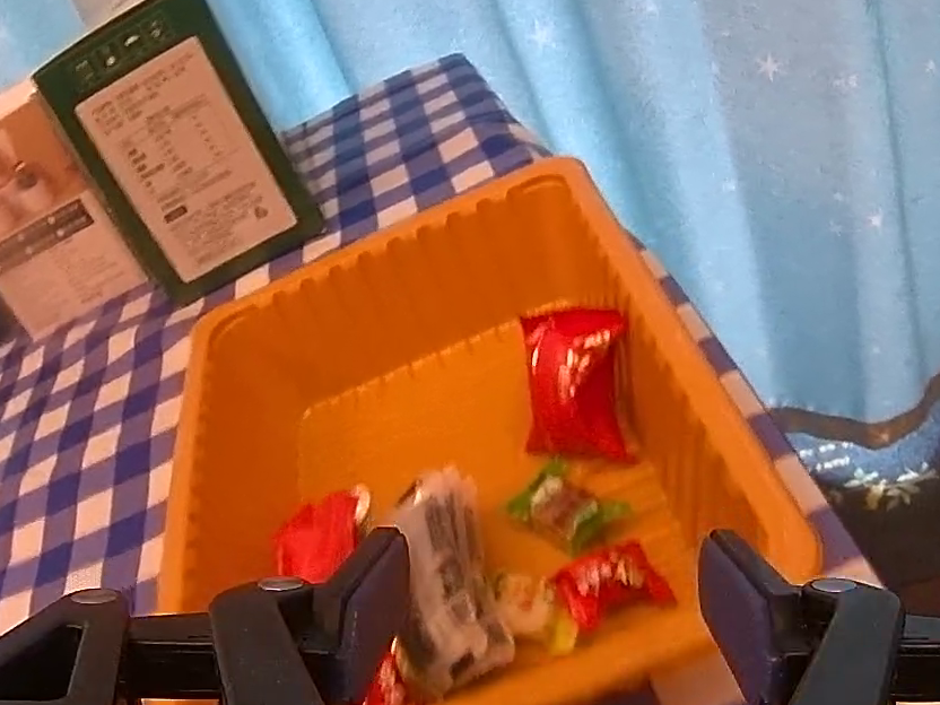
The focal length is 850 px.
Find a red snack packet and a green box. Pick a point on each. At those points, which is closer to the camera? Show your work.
Red snack packet: pixel (571, 345), depth ≈ 32.5 cm
Green box: pixel (157, 111), depth ≈ 48.2 cm
Depths: 32.5 < 48.2
Answer: red snack packet
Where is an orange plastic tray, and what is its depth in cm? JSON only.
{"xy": [376, 365], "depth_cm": 42.7}
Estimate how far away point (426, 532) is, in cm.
30.4
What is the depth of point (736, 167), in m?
0.901
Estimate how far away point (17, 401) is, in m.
0.553
